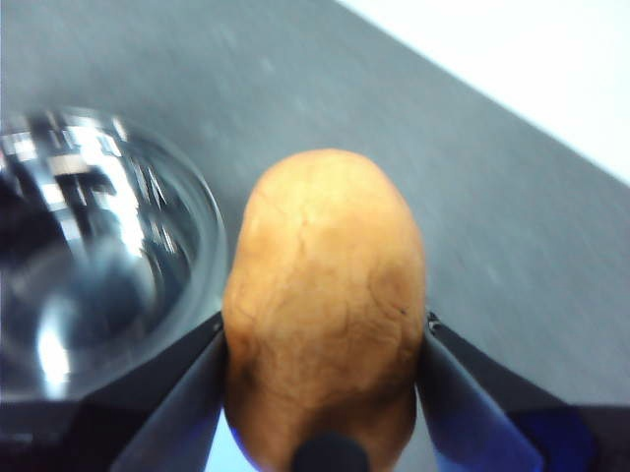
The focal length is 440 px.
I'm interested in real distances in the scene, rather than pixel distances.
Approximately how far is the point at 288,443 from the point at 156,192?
29.8cm

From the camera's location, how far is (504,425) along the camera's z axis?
7.8 centimetres

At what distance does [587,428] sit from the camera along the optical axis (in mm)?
58

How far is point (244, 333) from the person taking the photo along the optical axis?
0.10 meters

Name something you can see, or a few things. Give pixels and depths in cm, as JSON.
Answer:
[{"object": "orange-brown potato", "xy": [325, 306], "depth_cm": 9.1}]

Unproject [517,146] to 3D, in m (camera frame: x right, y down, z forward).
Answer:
(0.274, -0.125, 0.630)

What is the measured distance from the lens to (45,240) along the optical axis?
15.04 inches

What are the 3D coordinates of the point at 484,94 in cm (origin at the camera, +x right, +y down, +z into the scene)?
(24.2, -21.0, 66.7)

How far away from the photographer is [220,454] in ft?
1.24

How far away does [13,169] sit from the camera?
0.34 metres

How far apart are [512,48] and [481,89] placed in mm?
73

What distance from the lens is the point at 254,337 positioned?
0.10m

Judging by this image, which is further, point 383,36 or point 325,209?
point 383,36

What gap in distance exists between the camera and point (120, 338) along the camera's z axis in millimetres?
377

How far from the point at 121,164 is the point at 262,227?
28.5cm

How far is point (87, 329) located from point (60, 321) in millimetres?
25

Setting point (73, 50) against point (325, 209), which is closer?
point (325, 209)
